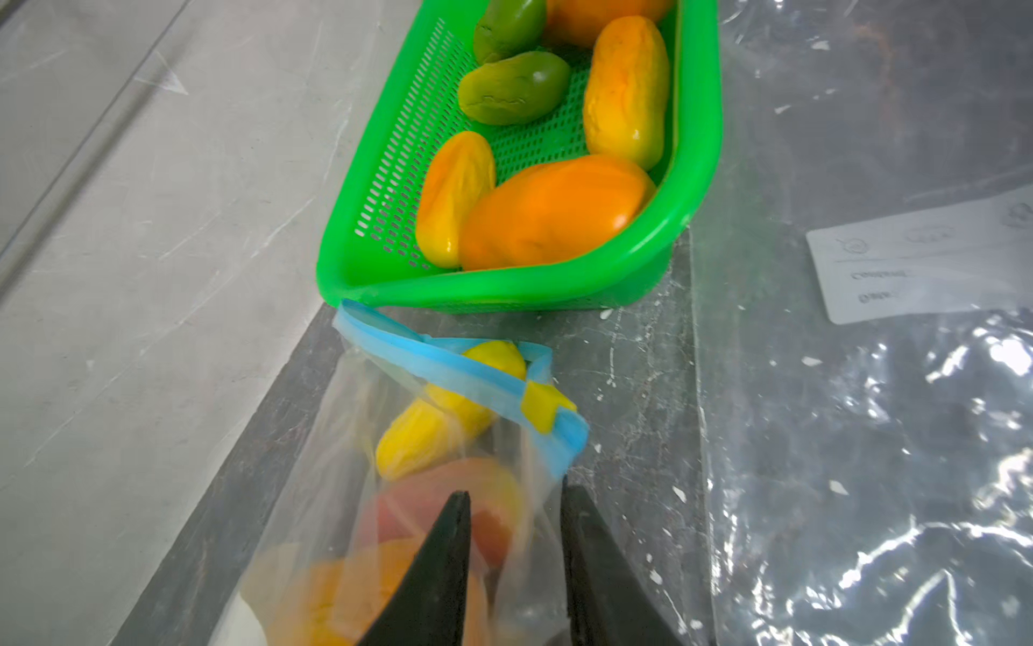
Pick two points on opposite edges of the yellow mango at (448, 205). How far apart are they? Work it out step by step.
Real size ≈ 11.2 cm
Endpoints: (425, 257), (480, 135)
Apparent size = √((480 − 425)² + (257 − 135)²) = 134 px
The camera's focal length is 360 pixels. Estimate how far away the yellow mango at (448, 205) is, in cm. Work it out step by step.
Depth = focal length × real size ÷ apparent size = 360 × 11.2 ÷ 134 = 30.1 cm
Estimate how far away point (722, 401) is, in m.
0.181
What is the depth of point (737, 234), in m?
0.208
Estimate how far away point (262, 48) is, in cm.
36.4
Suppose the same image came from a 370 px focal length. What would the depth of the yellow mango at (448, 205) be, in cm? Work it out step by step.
Depth = focal length × real size ÷ apparent size = 370 × 11.2 ÷ 134 = 30.9 cm
